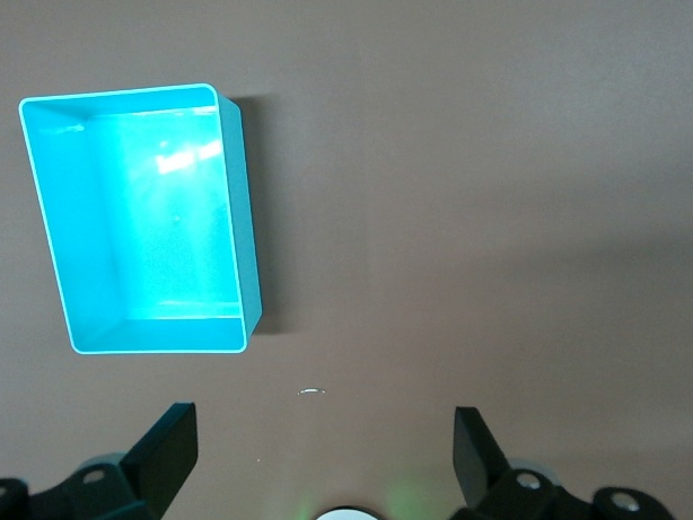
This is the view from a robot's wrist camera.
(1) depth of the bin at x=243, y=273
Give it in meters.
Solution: 0.558 meters
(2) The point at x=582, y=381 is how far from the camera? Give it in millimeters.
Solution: 619 millimeters
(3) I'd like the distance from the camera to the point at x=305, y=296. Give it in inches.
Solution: 24.9 inches
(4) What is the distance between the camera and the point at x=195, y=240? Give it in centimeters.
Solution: 63.2 centimeters
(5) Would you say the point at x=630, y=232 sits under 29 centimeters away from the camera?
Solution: No
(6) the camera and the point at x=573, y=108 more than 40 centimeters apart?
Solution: Yes
